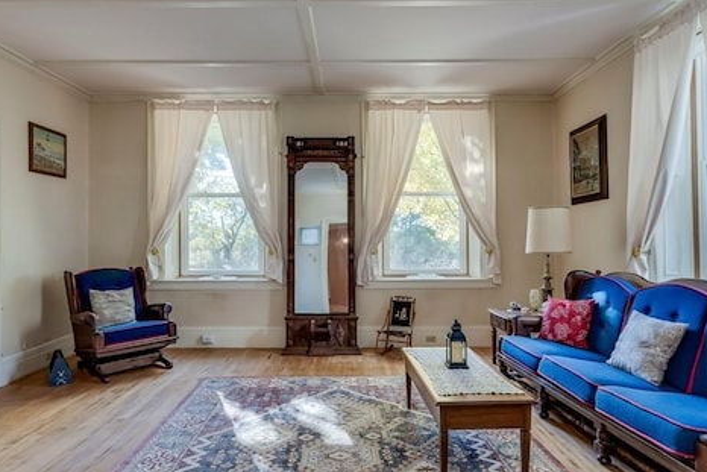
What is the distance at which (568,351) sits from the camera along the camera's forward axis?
3510 millimetres

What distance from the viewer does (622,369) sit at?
9.83ft

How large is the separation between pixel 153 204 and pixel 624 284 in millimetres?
4499

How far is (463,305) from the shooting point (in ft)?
17.9

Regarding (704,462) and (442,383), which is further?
(442,383)

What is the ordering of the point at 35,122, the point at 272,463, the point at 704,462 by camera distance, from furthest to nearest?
the point at 35,122
the point at 272,463
the point at 704,462

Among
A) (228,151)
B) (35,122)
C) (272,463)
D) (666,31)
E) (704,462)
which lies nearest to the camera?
(704,462)

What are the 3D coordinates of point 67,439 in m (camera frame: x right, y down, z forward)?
(-1.78, 1.26, 2.77)

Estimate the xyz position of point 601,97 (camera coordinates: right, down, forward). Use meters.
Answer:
(2.22, -1.25, 4.54)

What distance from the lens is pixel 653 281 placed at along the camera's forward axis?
3780 millimetres

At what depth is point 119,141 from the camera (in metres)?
5.22

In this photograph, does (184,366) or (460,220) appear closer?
(184,366)

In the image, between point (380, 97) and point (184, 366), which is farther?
point (380, 97)

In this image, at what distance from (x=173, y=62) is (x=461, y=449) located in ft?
12.6

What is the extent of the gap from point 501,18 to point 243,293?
363cm

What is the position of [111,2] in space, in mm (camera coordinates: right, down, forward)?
(-1632, -1574, 3042)

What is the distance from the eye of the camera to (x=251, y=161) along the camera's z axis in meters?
5.24

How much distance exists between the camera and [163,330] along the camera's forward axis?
4331 millimetres

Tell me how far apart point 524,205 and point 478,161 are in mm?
719

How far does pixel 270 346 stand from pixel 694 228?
3919 millimetres

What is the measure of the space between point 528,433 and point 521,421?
80mm

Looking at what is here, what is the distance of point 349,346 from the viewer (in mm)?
5119

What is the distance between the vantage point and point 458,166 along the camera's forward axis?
5.40 metres
